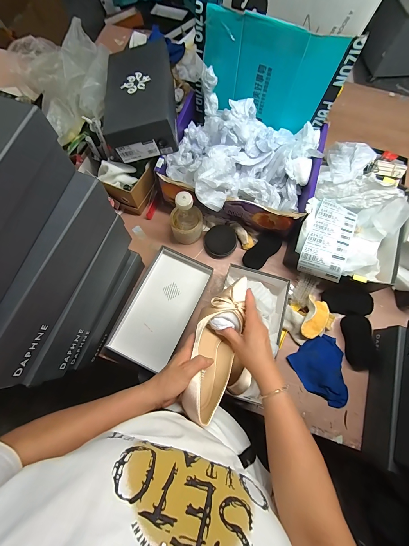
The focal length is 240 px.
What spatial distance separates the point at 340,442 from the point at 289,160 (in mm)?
698

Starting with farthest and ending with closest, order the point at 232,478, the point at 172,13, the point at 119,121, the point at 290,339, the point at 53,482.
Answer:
1. the point at 172,13
2. the point at 290,339
3. the point at 119,121
4. the point at 232,478
5. the point at 53,482

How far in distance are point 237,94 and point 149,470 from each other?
78.7cm

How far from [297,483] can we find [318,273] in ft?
1.41

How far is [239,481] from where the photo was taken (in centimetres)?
25.6

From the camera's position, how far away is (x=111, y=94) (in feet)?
2.00

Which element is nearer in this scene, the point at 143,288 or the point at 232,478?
the point at 232,478

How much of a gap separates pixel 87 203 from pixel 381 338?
2.344ft

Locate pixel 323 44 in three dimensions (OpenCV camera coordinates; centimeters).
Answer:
(24.4, -46.7, 50.0)

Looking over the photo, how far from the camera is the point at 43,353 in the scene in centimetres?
36.4

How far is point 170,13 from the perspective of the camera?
6.661 feet

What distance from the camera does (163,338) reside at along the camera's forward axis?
64.0 centimetres

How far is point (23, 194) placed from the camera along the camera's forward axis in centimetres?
26.8

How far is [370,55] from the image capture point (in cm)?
168.3

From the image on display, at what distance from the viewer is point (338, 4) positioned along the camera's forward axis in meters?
0.44

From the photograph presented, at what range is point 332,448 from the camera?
2.971ft

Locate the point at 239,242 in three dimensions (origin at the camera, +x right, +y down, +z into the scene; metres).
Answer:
(0.102, -0.089, 0.714)

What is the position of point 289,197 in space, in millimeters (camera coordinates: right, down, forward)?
(225, -199, 647)

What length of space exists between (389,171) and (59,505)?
953mm

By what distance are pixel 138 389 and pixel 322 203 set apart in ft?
2.17

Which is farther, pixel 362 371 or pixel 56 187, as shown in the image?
pixel 362 371

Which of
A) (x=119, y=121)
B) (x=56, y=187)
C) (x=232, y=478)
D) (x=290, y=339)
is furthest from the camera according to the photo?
(x=290, y=339)

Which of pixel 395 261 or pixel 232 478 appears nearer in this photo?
pixel 232 478
